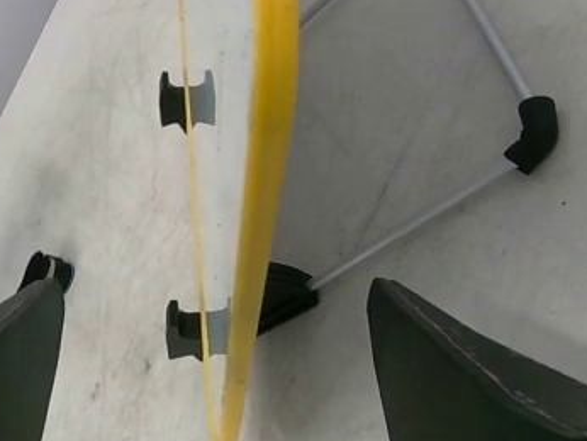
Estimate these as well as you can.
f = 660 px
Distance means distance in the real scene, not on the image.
Prompt: Length of the straight line joining the spot at pixel (553, 263) and the spot at pixel (272, 312)?
Response: ~11.1 cm

Prompt: How far from the camera would you say the spot at pixel (519, 253) is?
Response: ~21.9 cm

Prompt: Give the depth of the spot at pixel (355, 392) relative to the camera.
Response: ~24.2 cm

Prompt: What's the distance to the spot at pixel (156, 238) from the camera position?
Response: ~38.0 cm

Prompt: Distance of the spot at pixel (22, 156) from the lens?
Response: ~61.3 cm

